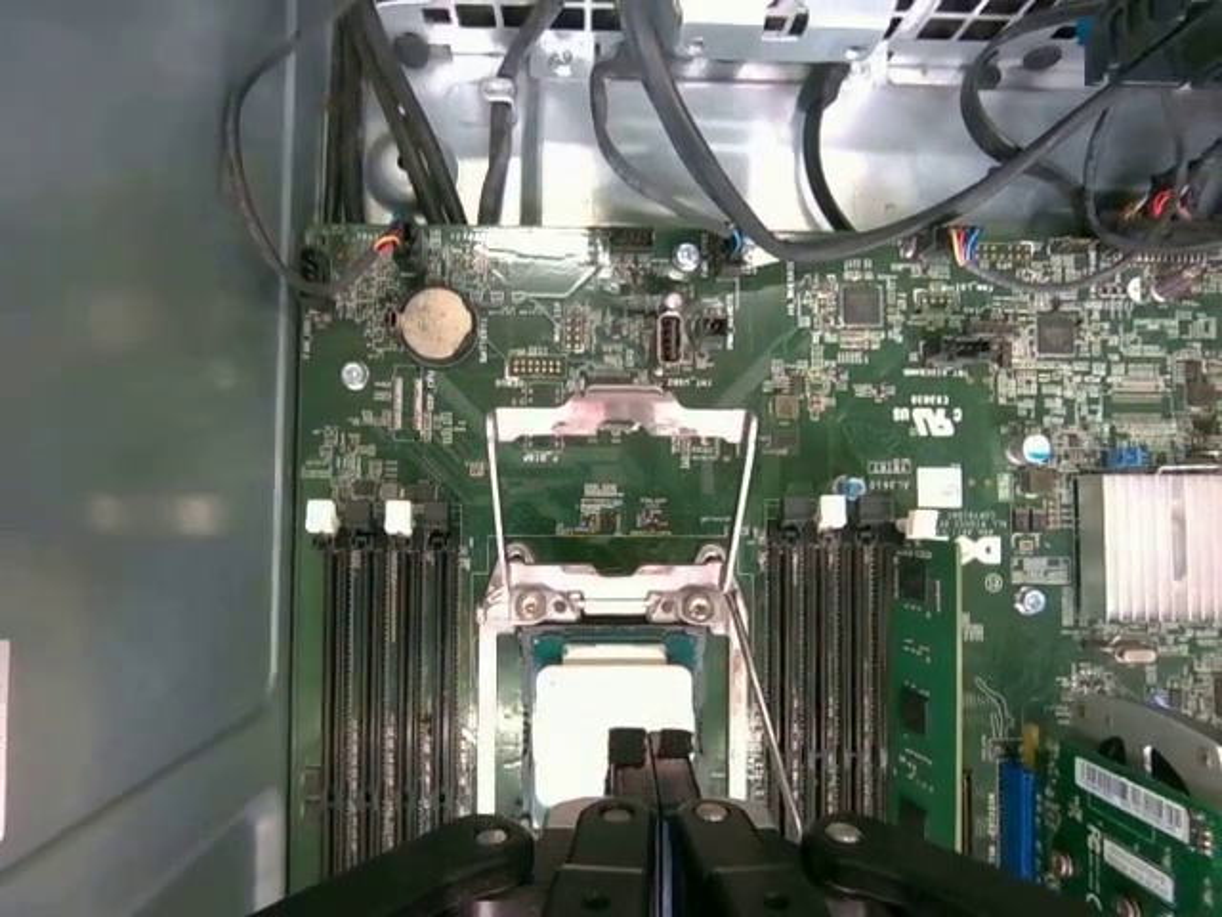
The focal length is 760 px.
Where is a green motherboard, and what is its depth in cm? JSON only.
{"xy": [923, 438], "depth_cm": 22.0}
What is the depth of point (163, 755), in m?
0.153
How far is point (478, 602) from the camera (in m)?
0.211
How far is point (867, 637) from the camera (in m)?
0.213
